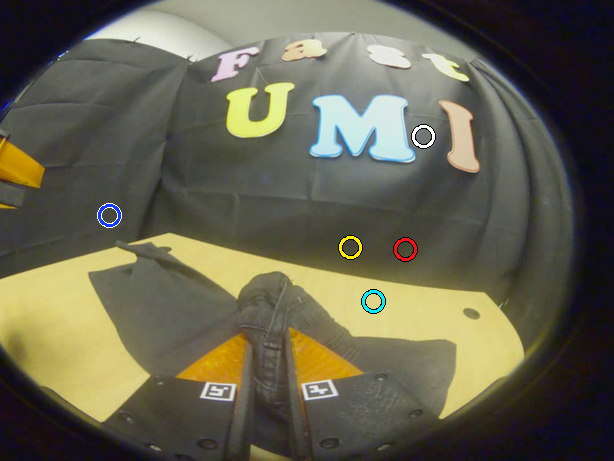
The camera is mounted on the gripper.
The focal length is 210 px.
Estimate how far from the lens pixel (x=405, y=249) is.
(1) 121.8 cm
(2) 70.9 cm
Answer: (2) 70.9 cm
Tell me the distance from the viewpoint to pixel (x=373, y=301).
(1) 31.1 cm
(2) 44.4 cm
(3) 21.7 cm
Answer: (2) 44.4 cm
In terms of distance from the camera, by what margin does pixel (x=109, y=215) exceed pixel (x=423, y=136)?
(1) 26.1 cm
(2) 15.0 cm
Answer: (2) 15.0 cm
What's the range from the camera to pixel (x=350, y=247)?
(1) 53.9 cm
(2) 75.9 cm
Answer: (2) 75.9 cm
